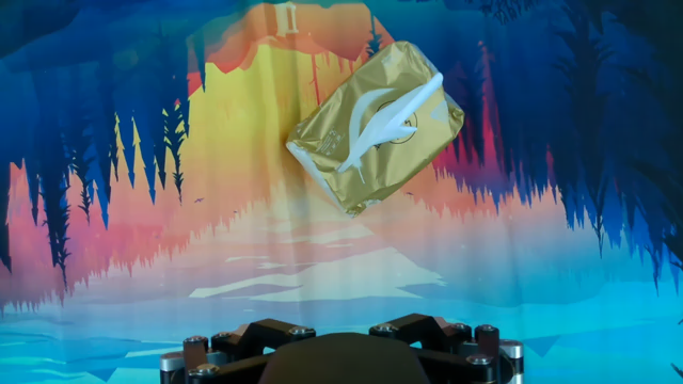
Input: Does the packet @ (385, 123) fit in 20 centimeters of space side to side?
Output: Yes
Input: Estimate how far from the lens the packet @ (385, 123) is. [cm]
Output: Approximately 35 centimeters.
